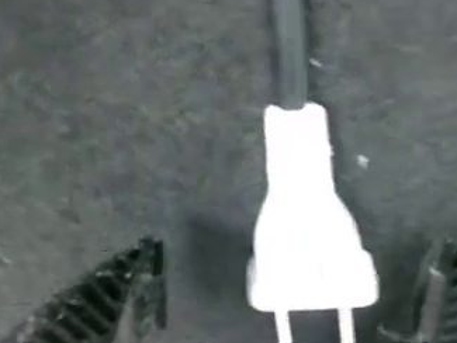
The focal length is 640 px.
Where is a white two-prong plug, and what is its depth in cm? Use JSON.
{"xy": [311, 264], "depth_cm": 12.4}
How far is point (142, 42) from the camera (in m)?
0.112
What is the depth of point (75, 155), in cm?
12.5
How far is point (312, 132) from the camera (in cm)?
11.7
